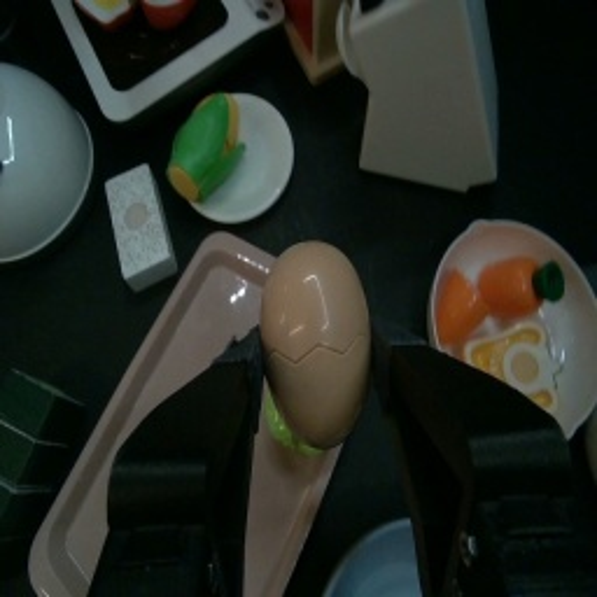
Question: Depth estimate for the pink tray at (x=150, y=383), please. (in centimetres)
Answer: Roughly 26.5 centimeters from the viewpoint.

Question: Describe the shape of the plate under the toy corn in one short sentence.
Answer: The plate is round.

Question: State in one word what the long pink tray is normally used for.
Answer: Serving

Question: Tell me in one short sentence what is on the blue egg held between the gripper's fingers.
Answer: The egg is brown, not blue, and it has a zigzag crack line around it.

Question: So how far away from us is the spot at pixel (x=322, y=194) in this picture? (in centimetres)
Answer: Roughly 30.4 centimeters.

